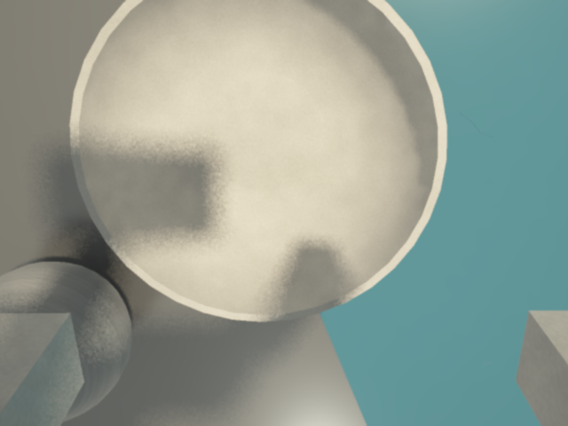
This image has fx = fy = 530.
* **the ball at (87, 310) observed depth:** 21 centimeters
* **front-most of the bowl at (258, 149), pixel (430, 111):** pixel (430, 111)
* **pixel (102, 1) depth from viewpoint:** 21 centimeters
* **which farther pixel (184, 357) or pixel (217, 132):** pixel (184, 357)
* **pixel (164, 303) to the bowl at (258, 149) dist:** 9 centimeters
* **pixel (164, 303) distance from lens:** 26 centimeters
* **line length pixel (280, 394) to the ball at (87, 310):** 11 centimeters
